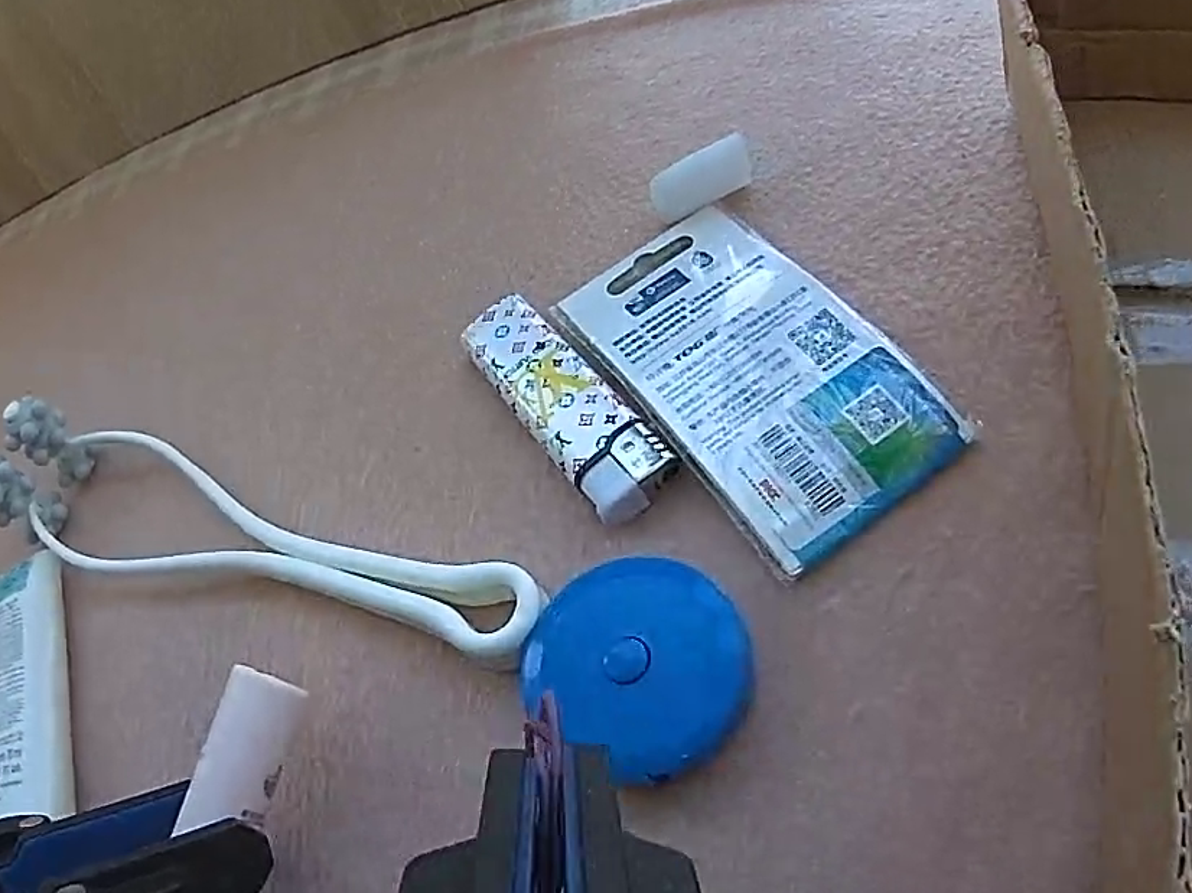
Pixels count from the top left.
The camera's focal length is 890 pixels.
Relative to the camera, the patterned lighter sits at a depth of 0.214 m.
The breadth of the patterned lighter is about 0.023 m.
